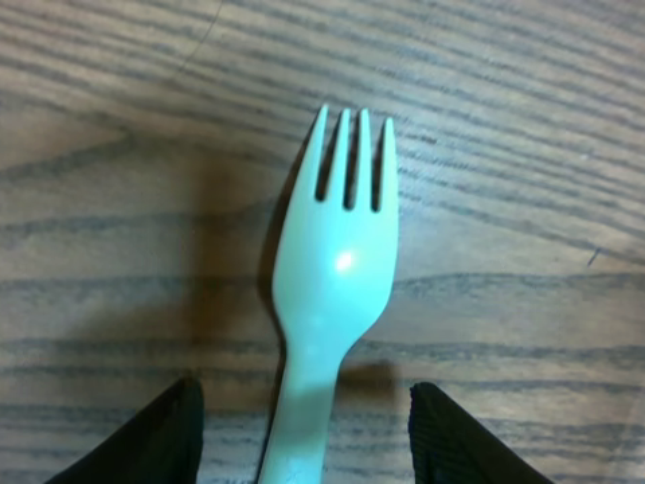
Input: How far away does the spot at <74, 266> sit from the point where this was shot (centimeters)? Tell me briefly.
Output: From where the picture was taken, the spot at <74, 266> is about 9.7 centimeters away.
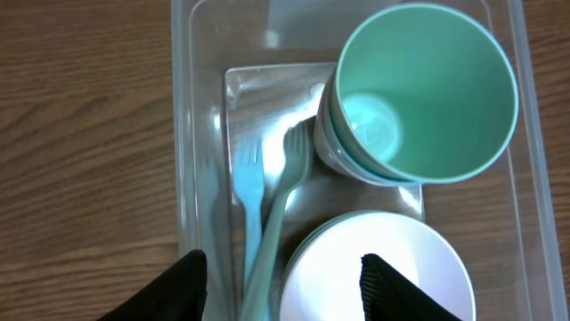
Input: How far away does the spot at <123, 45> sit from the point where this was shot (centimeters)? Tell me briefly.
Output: From where the picture was taken, the spot at <123, 45> is about 23.6 centimeters away.
